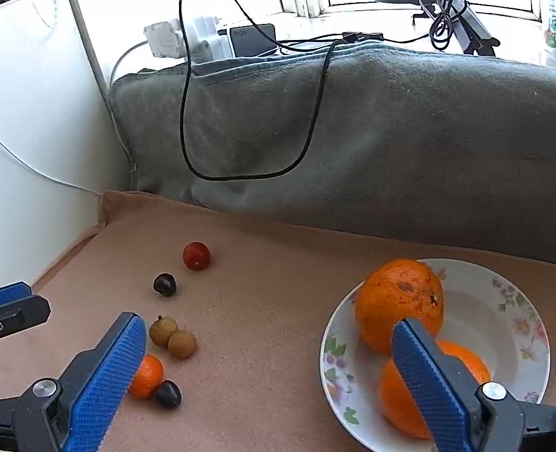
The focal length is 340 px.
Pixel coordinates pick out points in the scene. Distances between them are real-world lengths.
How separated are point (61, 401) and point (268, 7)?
1061 millimetres

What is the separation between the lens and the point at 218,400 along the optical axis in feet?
0.82

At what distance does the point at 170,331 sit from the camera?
0.30 metres

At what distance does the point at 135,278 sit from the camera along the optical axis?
1.272 ft

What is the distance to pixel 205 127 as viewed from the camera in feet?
1.19

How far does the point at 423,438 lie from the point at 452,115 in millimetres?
228

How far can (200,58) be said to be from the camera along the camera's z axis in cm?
34.3

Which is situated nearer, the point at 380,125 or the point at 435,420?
the point at 435,420

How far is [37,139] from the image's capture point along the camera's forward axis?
378mm

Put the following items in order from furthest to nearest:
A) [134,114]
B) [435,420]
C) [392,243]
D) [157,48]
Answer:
[134,114] → [157,48] → [392,243] → [435,420]

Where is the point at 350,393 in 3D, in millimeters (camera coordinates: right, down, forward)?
(51, 117, 215)

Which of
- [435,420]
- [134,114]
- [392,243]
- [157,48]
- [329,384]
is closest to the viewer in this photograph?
[435,420]

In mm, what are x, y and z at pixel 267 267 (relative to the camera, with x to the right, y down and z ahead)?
(-11, 44, 361)

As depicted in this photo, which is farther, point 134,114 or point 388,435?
point 134,114

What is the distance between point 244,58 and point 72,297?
1.168ft

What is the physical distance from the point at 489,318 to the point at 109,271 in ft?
1.42

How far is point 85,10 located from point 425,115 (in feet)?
1.57

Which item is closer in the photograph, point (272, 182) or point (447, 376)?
point (447, 376)

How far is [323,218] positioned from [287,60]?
160 mm

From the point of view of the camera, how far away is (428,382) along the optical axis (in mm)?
82

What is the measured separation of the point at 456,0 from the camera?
26.7cm

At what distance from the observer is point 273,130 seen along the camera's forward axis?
32.7cm

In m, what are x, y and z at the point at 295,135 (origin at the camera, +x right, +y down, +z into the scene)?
(0.017, -0.087, 0.319)
